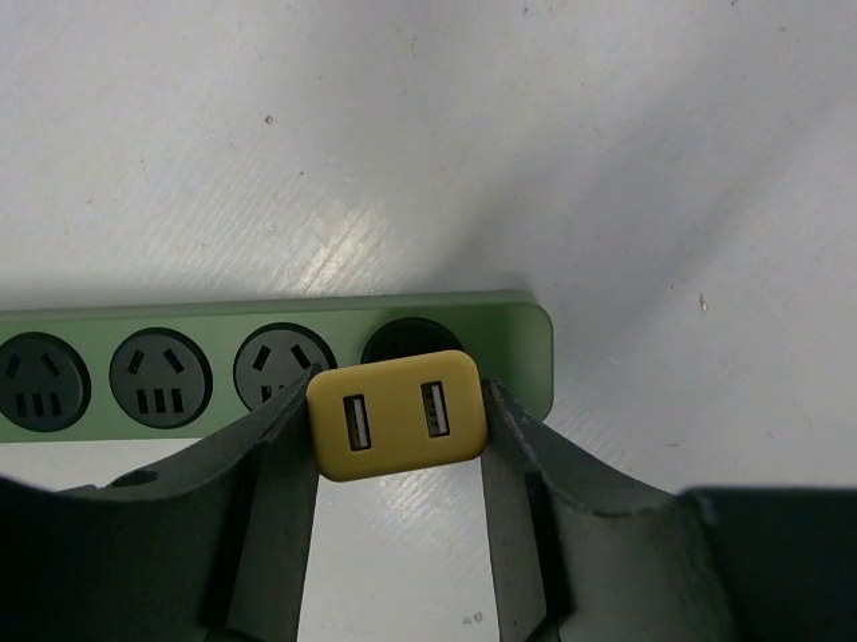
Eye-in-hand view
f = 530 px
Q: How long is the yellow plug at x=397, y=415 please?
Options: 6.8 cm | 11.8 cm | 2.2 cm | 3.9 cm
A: 3.9 cm
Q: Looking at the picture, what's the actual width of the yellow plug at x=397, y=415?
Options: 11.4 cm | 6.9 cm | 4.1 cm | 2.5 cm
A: 2.5 cm
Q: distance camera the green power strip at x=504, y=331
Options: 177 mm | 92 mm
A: 177 mm
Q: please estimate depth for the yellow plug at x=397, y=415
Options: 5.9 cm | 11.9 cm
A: 11.9 cm
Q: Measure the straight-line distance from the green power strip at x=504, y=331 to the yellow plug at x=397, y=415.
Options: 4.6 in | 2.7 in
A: 2.7 in
